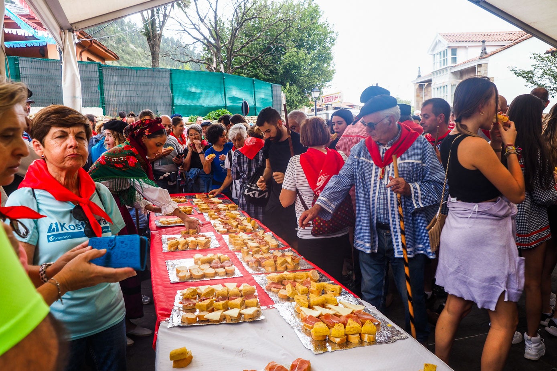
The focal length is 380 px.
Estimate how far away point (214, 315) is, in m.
1.851
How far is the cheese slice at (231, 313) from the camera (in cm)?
187.3
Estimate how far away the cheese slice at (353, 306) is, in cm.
191.4
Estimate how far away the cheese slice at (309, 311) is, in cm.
183.5
